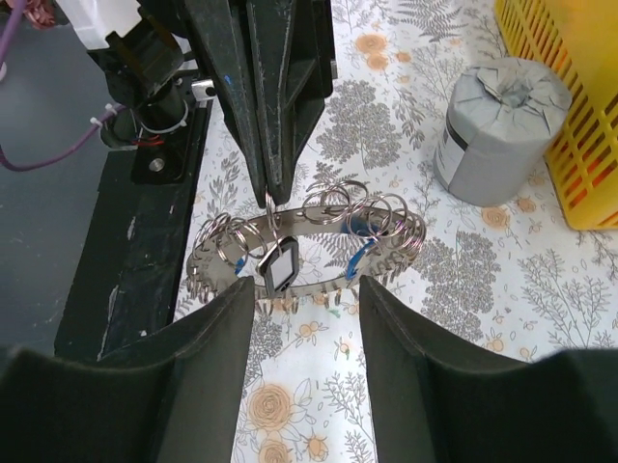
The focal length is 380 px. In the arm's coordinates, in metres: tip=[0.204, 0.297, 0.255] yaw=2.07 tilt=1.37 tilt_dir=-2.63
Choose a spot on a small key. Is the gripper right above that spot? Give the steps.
Small key: at (280, 265)
Where the gripper would land: (326, 375)
Error right in the image ~ -0.014 m
Error up in the image ~ 0.017 m
Image right, in the arm's axes = (cos(yaw), sin(yaw)) = (cos(2.07), sin(2.07)) = (-0.479, 0.878)
Image up, in the arm's axes = (-sin(yaw), cos(yaw)) = (-0.878, -0.479)
Move = error right * image right + error up * image up = -0.014 * (-0.479, 0.878) + 0.017 * (-0.878, -0.479) = (-0.008, -0.020) m
New position = tip + move = (0.204, 0.297) + (-0.008, -0.020) = (0.196, 0.277) m
Length of the move = sqrt((-0.008)**2 + (-0.020)**2) = 0.022 m
Lined up (within 0.02 m)? 0.022 >= 0.02, so no
